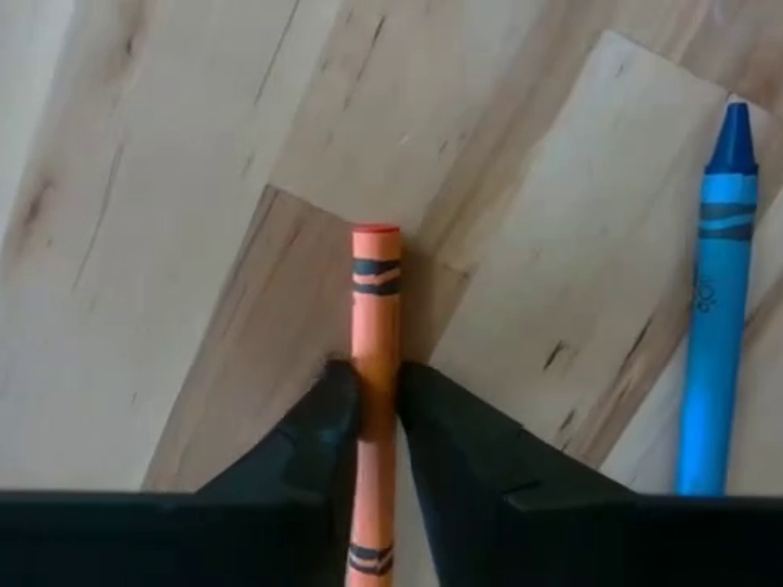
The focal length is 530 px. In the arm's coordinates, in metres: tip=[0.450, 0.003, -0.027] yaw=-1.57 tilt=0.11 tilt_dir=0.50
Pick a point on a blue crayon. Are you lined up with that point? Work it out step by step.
Blue crayon: pixel (729, 185)
Where the gripper would land: (388, 389)
Gap right in the image ≈ 0.047 m
Gap up in the image ≈ 0.042 m
Image right, in the arm's axes = (cos(yaw), sin(yaw)) = (cos(-1.57), sin(-1.57)) = (0.001, -1.000)
Image up, in the arm's axes = (-sin(yaw), cos(yaw)) = (1.000, 0.001)
Move = gap right × image right + gap up × image up = 0.047 × (0.001, -1.000) + 0.042 × (1.000, 0.001) = (0.042, -0.047) m
Goal = tip + move = (0.450, 0.003) + (0.042, -0.047) = (0.492, -0.044) m
Length of the move = √(0.042² + (-0.047)²) = 0.063 m
Lined up (within 0.02 m)? 0.063 ≥ 0.02, so no
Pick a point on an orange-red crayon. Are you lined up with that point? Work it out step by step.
Orange-red crayon: pixel (377, 237)
Where the gripper would land: (388, 389)
Gap right in the image ≈ -0.003 m
Gap up in the image ≈ 0.035 m
Image right, in the arm's axes = (cos(yaw), sin(yaw)) = (cos(-1.57), sin(-1.57)) = (0.001, -1.000)
Image up, in the arm's axes = (-sin(yaw), cos(yaw)) = (1.000, 0.001)
Move = gap right × image right + gap up × image up = -0.003 × (0.001, -1.000) + 0.035 × (1.000, 0.001) = (0.035, 0.003) m
Goal = tip + move = (0.450, 0.003) + (0.035, 0.003) = (0.485, 0.006) m
Length of the move = √(0.035² + 0.003²) = 0.035 m
Lined up (within 0.02 m)? 0.035 ≥ 0.02, so no
